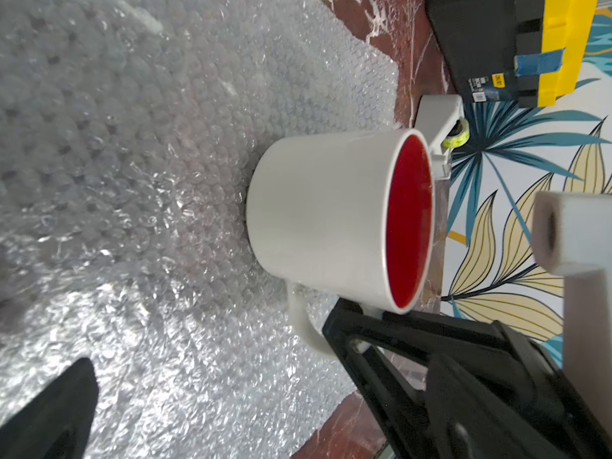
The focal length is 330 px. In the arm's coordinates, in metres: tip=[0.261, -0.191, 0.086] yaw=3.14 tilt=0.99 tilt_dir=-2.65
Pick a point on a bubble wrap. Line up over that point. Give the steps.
Bubble wrap: at (59, 54)
Where the gripper would land: (124, 306)
Offset right in the picture ≈ -0.021 m
Offset up in the picture ≈ 0.091 m
Picture right, in the arm's axes = (cos(yaw), sin(yaw)) = (cos(3.14), sin(3.14)) = (-1.000, 0.002)
Picture up, in the arm's axes = (-sin(yaw), cos(yaw)) = (-0.002, -1.000)
Move = offset right * picture right + offset up * picture up = -0.021 * (-1.000, 0.002) + 0.091 * (-0.002, -1.000) = (0.021, -0.091) m
New position = tip + move = (0.261, -0.191) + (0.021, -0.091) = (0.282, -0.282) m
Distance to move = sqrt(0.021^2 + (-0.091)^2) = 0.093 m
Lined up before moving (within 0.02 m)? 0.093 >= 0.02, so no
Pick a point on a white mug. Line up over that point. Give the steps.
White mug: at (339, 201)
Where the gripper would land: (124, 306)
Offset right in the picture ≈ 0.067 m
Offset up in the picture ≈ 0.039 m
Picture right, in the arm's axes = (cos(yaw), sin(yaw)) = (cos(3.14), sin(3.14)) = (-1.000, 0.002)
Picture up, in the arm's axes = (-sin(yaw), cos(yaw)) = (-0.002, -1.000)
Move = offset right * picture right + offset up * picture up = 0.067 * (-1.000, 0.002) + 0.039 * (-0.002, -1.000) = (-0.067, -0.039) m
New position = tip + move = (0.261, -0.191) + (-0.067, -0.039) = (0.194, -0.230) m
Distance to move = sqrt((-0.067)^2 + (-0.039)^2) = 0.078 m
Lined up before moving (within 0.02 m)? 0.078 >= 0.02, so no
